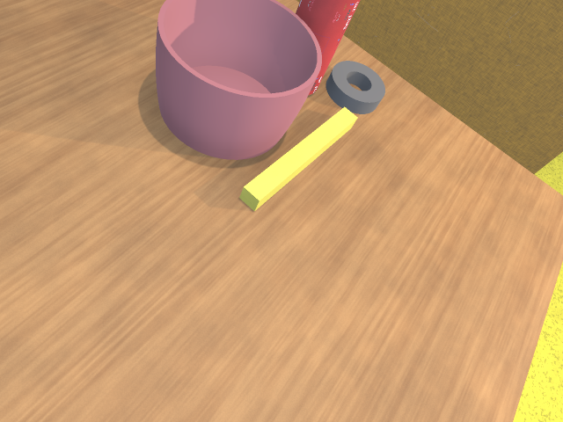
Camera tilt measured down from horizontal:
53°
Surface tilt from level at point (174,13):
89°
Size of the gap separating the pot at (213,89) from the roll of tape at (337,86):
0.06 meters
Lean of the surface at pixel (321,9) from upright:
0°
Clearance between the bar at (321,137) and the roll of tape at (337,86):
0.02 meters
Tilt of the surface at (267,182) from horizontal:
0°
